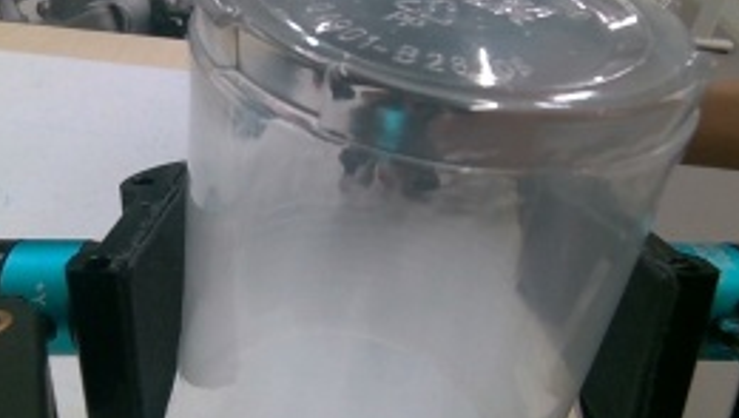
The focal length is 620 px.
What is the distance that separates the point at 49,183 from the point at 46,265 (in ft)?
1.096

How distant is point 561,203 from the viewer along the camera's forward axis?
6.8cm

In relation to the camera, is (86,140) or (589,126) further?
(86,140)

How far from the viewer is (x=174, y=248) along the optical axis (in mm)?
89

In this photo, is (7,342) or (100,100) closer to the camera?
(7,342)

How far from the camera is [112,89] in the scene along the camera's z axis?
18.87 inches

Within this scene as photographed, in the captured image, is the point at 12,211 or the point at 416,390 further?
the point at 12,211

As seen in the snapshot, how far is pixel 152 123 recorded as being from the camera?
1.455ft

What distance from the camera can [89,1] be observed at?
1809 mm

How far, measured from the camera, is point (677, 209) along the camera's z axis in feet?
5.059

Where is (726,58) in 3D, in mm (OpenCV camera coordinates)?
(1425, -608, 2616)

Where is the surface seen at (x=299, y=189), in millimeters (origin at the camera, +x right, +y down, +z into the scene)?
(-8, -2, 68)

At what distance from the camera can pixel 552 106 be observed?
6.2 centimetres

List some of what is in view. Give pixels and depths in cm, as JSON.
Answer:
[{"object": "cup", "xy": [416, 245], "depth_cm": 6.8}]

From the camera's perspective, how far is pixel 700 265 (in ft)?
0.275

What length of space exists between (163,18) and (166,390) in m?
2.025

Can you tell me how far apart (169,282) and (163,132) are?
0.376m

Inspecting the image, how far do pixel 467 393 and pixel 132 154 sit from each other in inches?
14.83
